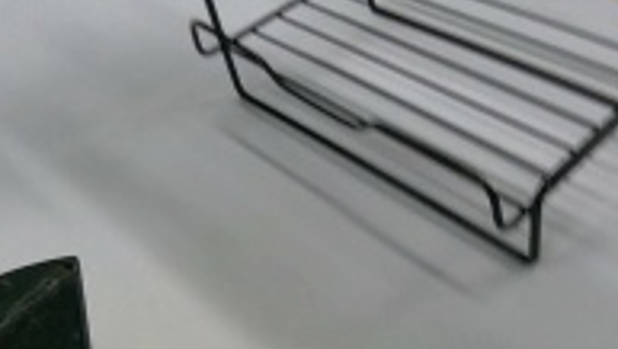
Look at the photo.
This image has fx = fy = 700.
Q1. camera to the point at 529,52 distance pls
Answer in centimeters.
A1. 37.4 centimeters

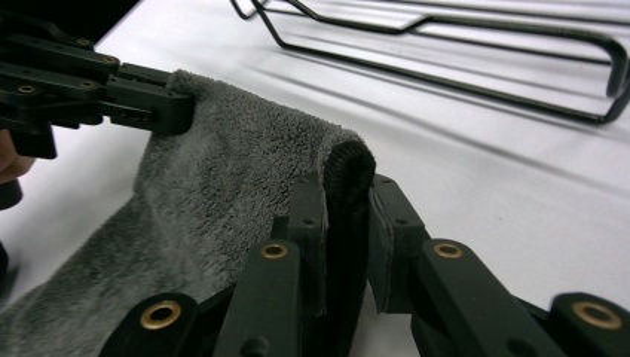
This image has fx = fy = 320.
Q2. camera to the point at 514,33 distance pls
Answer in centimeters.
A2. 16.8 centimeters

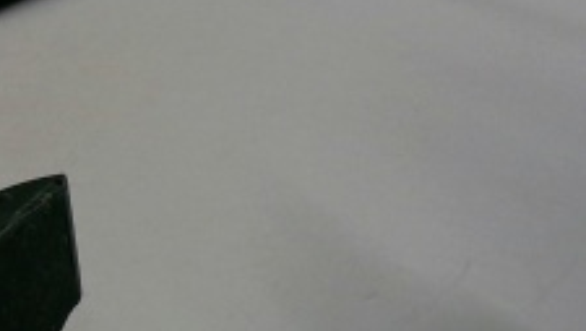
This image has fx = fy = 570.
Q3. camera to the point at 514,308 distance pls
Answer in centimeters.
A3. 13.6 centimeters

